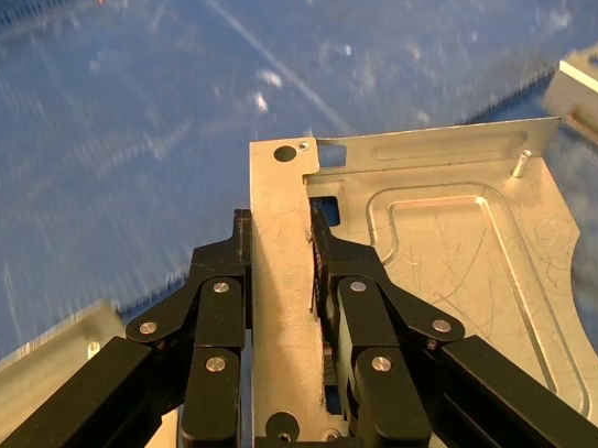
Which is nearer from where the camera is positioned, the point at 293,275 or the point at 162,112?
the point at 293,275

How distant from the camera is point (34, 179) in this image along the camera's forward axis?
0.699 feet

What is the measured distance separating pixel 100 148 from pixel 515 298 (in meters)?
0.19

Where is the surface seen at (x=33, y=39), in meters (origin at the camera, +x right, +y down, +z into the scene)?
(-0.165, -0.115, 0.282)

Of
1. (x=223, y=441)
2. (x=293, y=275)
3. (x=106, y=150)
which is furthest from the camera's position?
(x=106, y=150)

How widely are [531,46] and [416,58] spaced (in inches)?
2.32

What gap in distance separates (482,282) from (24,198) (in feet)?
0.64

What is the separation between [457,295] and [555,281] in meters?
0.04

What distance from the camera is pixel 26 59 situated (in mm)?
269

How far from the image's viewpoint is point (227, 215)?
196 millimetres

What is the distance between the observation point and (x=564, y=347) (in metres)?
0.17

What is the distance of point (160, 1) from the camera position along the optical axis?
1.011ft

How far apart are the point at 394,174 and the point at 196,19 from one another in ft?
0.57

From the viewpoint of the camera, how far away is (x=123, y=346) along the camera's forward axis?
0.10 metres

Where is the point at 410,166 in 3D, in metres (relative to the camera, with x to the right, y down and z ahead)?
(0.046, -0.024, 0.208)

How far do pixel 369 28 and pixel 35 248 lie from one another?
21.4 centimetres

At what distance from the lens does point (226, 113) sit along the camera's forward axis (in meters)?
0.24

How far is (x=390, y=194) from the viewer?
204 mm

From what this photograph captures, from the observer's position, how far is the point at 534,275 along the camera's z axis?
0.597 ft

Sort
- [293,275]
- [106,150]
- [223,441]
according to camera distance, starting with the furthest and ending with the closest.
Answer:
[106,150] → [293,275] → [223,441]

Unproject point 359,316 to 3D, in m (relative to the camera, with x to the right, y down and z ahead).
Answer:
(0.013, 0.021, 0.110)

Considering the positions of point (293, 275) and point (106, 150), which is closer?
point (293, 275)
